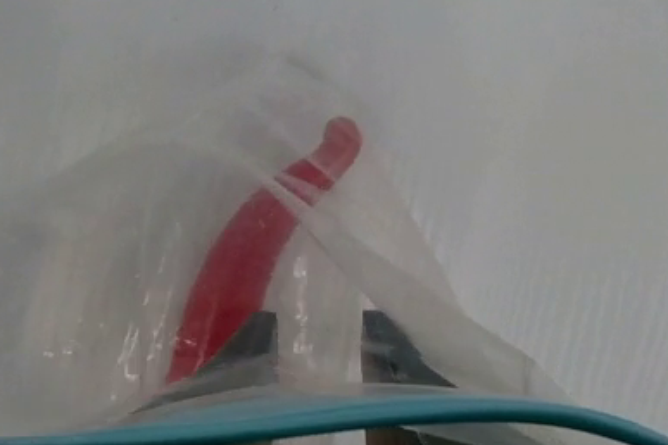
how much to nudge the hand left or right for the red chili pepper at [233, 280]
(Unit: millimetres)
26 mm left, roughly.
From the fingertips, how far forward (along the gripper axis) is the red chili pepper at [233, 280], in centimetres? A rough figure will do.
4 cm in the pointing direction.
